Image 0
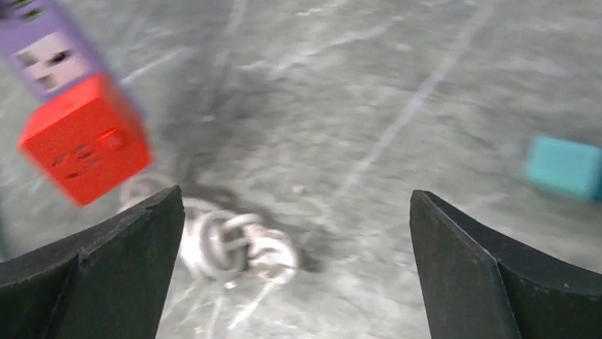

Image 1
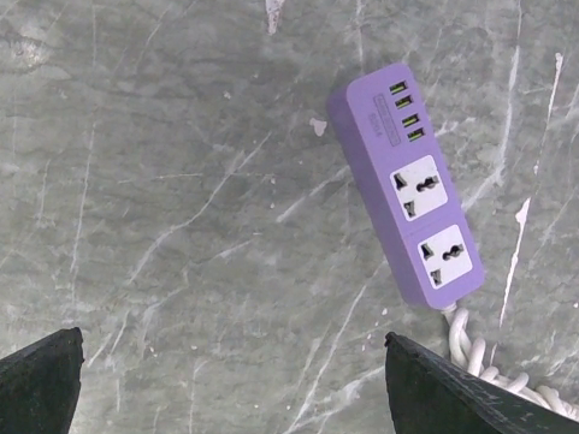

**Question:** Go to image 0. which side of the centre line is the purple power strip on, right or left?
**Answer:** left

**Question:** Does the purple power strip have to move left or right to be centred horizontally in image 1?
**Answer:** left

